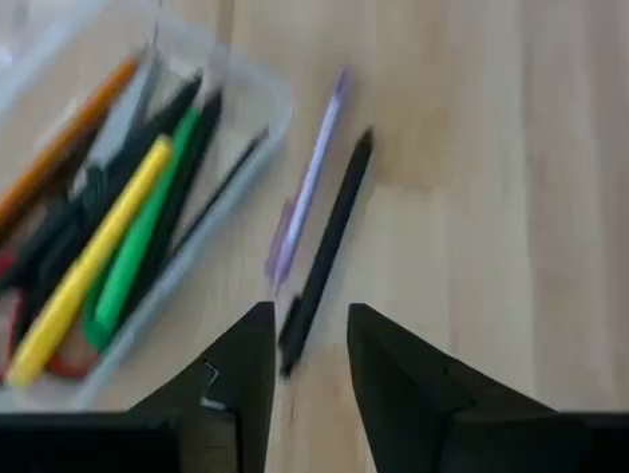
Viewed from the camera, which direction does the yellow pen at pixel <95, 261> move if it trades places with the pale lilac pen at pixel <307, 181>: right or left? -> right
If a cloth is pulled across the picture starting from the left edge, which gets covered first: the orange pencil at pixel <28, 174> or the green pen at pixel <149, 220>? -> the orange pencil
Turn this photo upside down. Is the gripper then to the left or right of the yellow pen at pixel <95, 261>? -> left
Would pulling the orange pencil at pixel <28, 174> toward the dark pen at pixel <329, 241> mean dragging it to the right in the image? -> yes
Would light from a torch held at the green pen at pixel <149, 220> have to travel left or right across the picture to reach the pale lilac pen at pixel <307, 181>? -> right
